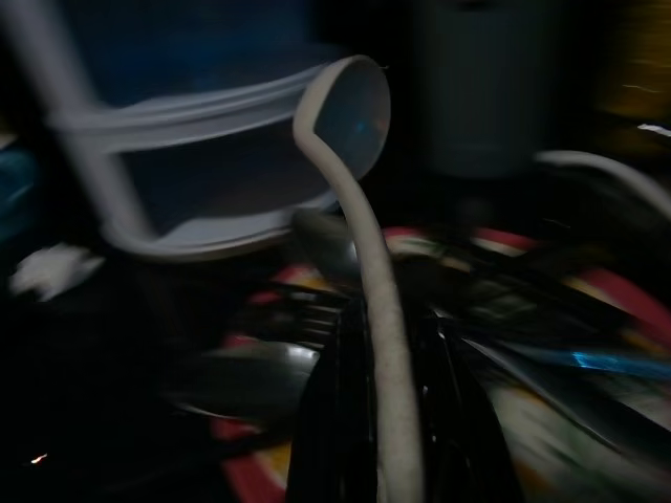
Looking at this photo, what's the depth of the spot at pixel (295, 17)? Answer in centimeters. 41.1
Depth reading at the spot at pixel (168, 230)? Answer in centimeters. 35.0
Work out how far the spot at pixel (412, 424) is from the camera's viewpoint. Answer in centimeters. 7.2
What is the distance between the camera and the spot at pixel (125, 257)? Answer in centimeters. 36.5
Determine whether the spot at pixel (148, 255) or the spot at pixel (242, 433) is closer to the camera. spot at pixel (242, 433)
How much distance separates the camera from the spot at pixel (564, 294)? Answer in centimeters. 21.0
